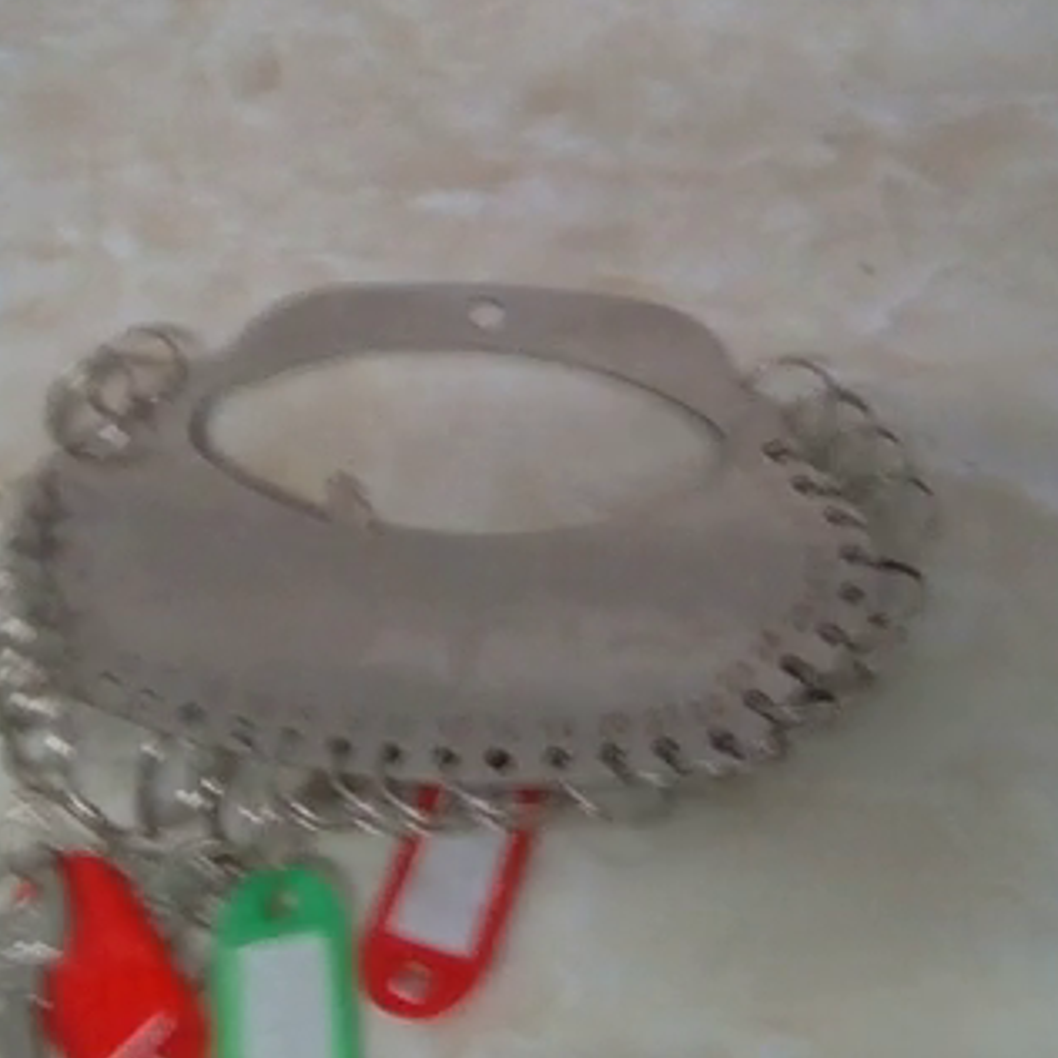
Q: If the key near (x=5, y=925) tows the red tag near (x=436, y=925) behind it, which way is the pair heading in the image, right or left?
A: left
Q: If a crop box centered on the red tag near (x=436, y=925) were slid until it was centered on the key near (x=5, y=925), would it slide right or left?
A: left
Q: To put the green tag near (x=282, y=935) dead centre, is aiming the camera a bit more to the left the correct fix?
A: yes
